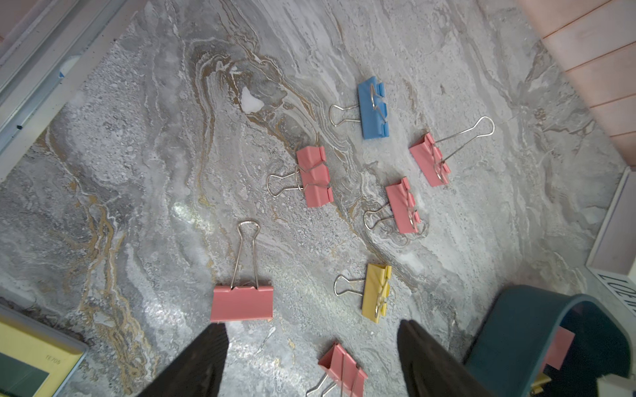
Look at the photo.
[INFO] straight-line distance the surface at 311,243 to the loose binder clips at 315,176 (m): 0.06
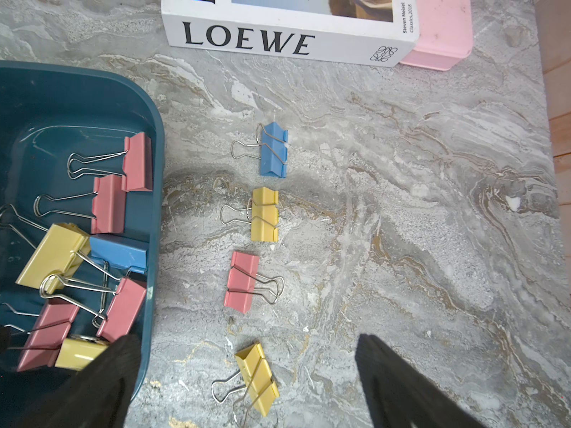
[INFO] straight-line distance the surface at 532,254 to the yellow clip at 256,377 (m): 0.37
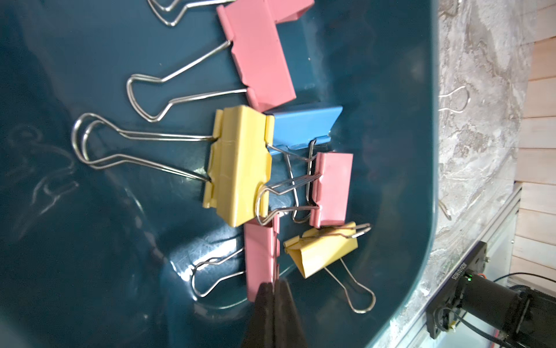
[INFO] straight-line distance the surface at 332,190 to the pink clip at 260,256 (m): 0.06
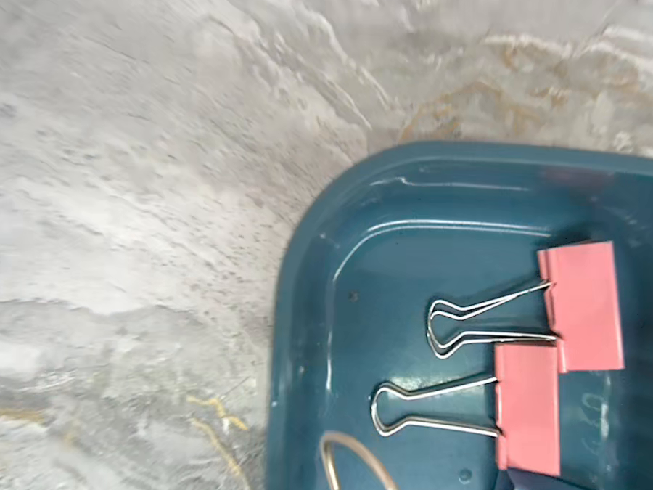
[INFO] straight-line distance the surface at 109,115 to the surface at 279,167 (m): 0.07
